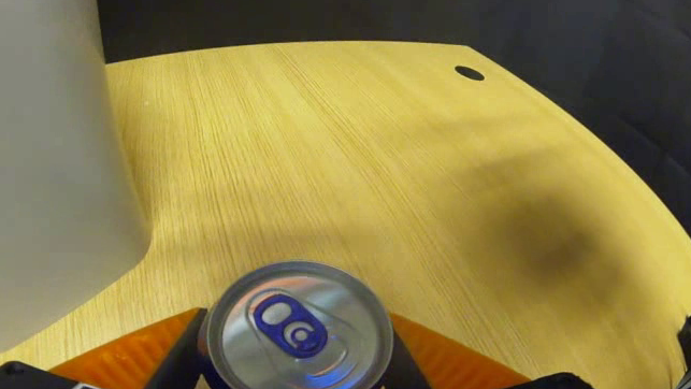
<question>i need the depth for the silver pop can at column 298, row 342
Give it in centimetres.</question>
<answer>About 10.7 cm.</answer>
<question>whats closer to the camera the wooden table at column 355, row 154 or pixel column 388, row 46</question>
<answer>The wooden table at column 355, row 154.</answer>
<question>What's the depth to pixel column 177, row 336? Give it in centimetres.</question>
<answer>About 11.1 cm.</answer>
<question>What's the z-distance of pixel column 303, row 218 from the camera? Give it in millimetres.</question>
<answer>About 277 mm.</answer>
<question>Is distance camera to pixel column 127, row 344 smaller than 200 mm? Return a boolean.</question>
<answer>True</answer>
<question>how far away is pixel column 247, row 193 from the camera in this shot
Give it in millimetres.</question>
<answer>About 284 mm.</answer>
